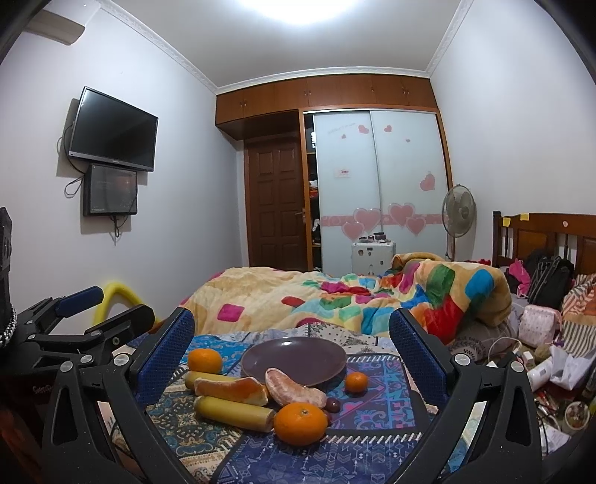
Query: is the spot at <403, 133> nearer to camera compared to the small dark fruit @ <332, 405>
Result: No
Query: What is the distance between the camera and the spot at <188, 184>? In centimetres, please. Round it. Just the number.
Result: 193
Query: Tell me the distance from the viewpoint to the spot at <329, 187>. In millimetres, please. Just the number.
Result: 2212
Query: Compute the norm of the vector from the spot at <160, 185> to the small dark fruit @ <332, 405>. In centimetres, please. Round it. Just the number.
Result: 183
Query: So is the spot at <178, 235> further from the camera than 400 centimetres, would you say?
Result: No
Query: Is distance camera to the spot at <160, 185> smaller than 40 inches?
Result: No
